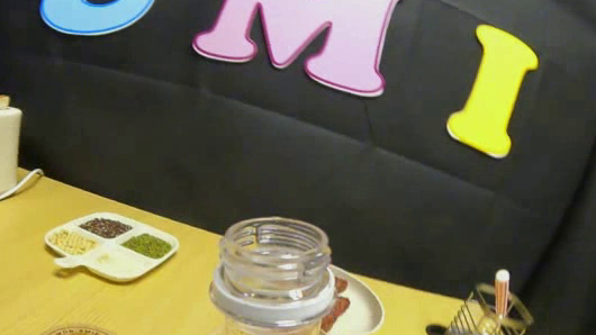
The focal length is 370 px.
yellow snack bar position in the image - Not found
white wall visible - No
